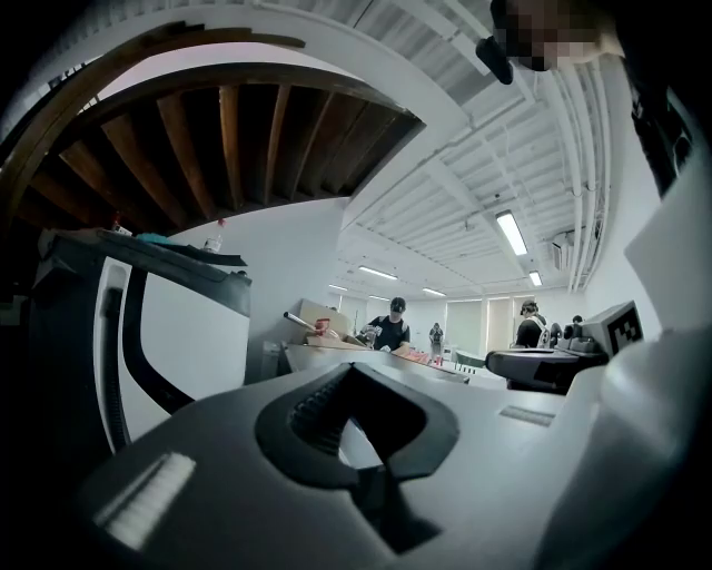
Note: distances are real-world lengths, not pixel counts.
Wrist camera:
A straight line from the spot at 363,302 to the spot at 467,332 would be 11.1 feet long.
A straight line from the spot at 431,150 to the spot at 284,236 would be 5.1 feet long.
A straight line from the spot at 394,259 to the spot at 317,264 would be 8.3 feet long.
